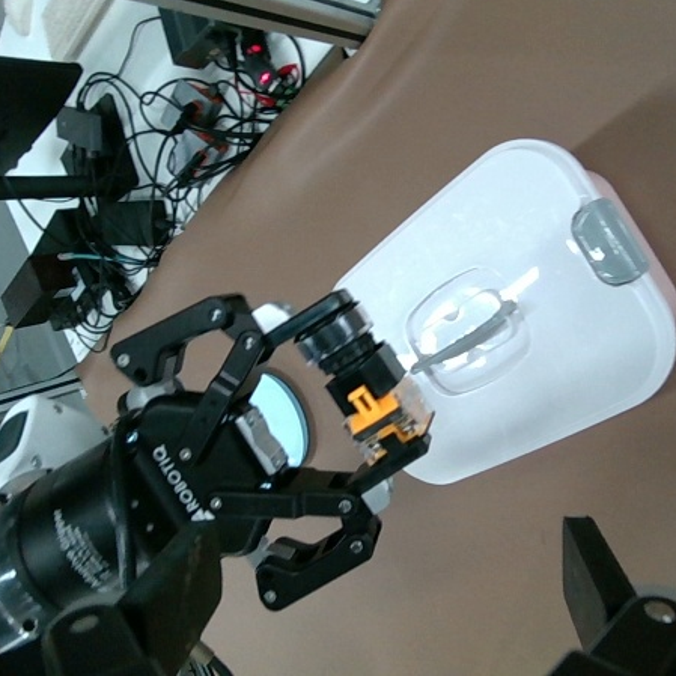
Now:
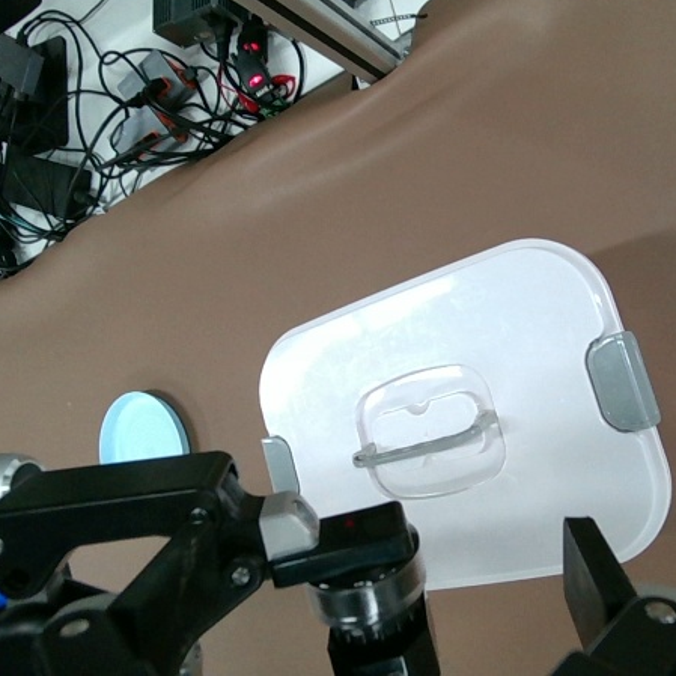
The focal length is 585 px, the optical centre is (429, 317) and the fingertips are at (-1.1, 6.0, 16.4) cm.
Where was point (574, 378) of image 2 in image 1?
[567, 252]
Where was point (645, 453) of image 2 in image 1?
[641, 300]
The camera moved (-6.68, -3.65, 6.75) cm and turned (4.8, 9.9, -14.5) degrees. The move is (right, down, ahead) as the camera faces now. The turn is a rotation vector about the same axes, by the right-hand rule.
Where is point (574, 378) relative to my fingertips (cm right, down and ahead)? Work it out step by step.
In image 1: (567, 252)
Lens distortion: small
Without the rotation = (567, 252) rotated by (-4.8, -9.9, 14.5) degrees = (469, 325)
Parallax in x = 469 - 574 = -105 px
Pixels from centre = 469 - 429 = 40 px
Depth = (focal length * move right - pixels from centre * move ahead) / parallax = (585 * (-6.68) - 40 * 6.75) / (-105) = (-3907.8 - 270) / (-105) = -4177.8 / (-105) = 39.8 cm
Right of the camera = (x - centre x) * depth / focal length = (574 - 429) * 39.8 / 585 = 9.9 cm
Down from the camera = (y - centre y) * depth / focal length = (378 - 317) * 39.8 / 585 = 4.2 cm
From the fingertips = (right, down, depth) - fingertips = (9.9, 4.2, 39.8) - (-1.1, 6.0, 16.4) = (11.0, -1.8, 23.4) cm
If I closed now, would that point be between the fingertips? no
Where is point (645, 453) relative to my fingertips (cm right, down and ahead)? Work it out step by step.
In image 1: (641, 300)
Lens distortion: small
Without the rotation = (641, 300) rotated by (-4.8, -9.9, 14.5) degrees = (526, 387)
Parallax in x = 526 - 645 = -119 px
Pixels from centre = 526 - 429 = 97 px
Depth = (focal length * move right - pixels from centre * move ahead) / parallax = (585 * (-6.68) - 97 * 6.75) / (-119) = (-3907.8 - 654.75) / (-119) = -4562.55 / (-119) = 38.3 cm
Right of the camera = (x - centre x) * depth / focal length = (645 - 429) * 38.3 / 585 = 14.1 cm
Down from the camera = (y - centre y) * depth / focal length = (453 - 317) * 38.3 / 585 = 8.9 cm
From the fingertips = (right, down, depth) - fingertips = (14.1, 8.9, 38.3) - (-1.1, 6.0, 16.4) = (15.2, 2.9, 21.9) cm
If I closed now, would that point be between the fingertips? no
